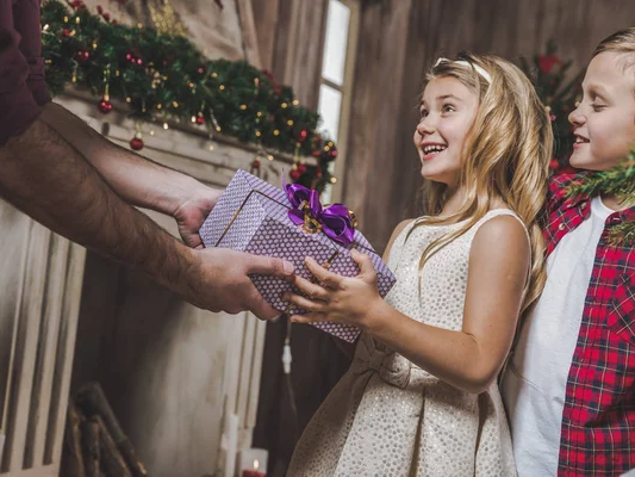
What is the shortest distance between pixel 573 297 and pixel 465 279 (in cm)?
21

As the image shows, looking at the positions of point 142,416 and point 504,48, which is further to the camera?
point 504,48

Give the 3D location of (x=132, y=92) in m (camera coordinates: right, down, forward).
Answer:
(-0.60, -0.48, 2.34)

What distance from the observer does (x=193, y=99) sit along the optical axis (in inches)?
98.6

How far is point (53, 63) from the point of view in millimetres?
2116

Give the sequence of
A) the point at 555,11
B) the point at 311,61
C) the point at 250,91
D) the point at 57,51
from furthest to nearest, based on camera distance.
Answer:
the point at 555,11
the point at 311,61
the point at 250,91
the point at 57,51

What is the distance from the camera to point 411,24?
14.6 feet

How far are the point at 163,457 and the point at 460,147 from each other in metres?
2.07

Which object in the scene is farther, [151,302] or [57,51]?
[151,302]

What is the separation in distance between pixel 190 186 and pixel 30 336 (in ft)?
3.12

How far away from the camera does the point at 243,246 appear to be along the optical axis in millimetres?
1296

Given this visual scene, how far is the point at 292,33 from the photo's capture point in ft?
11.9

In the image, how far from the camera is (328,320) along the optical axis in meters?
1.28

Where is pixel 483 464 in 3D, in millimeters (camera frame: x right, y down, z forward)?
(309, 422, 1335)

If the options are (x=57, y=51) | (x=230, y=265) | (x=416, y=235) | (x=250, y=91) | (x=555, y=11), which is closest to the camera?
(x=230, y=265)

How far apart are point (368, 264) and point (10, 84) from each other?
0.65m

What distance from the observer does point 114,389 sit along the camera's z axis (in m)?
3.05

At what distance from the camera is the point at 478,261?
1340 mm

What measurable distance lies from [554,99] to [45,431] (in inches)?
102

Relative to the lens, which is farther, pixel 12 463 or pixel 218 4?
pixel 218 4

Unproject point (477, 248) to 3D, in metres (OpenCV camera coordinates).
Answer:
(0.30, 0.02, 1.36)

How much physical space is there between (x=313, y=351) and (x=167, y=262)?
2.56 m

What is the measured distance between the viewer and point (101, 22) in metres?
2.29
